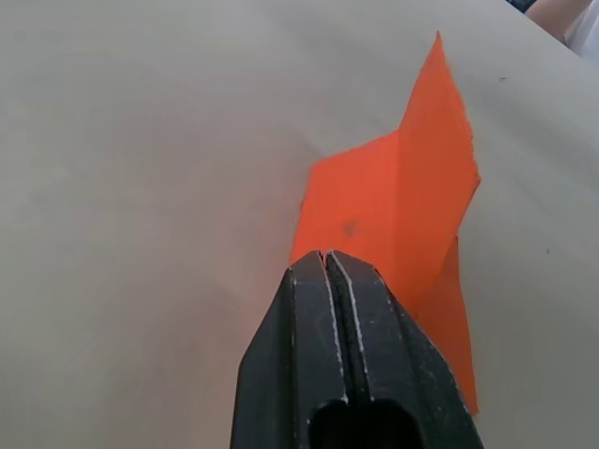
Input: How far away from the viewer does the surface at (76, 267) sit?
Output: 12.0cm
Input: Tell me how far into the scene the surface at (301, 302) sits, measured from the camera.
Output: 7.0cm
Input: What distance separates the surface at (177, 289) from the camera?
Output: 12.8cm
Input: camera to the surface at (408, 178) distance pls
Output: 13.0cm
Input: Along the viewing direction, how far away is the surface at (362, 327)?
Output: 6.6cm
Input: Has the surface at (361, 346) got more than 4.8cm of space between it and the camera? (Y/N)
Output: Y
Input: In three-dimensional space, how far apart are the surface at (597, 35) and the surface at (76, 267)?
Output: 100.5cm
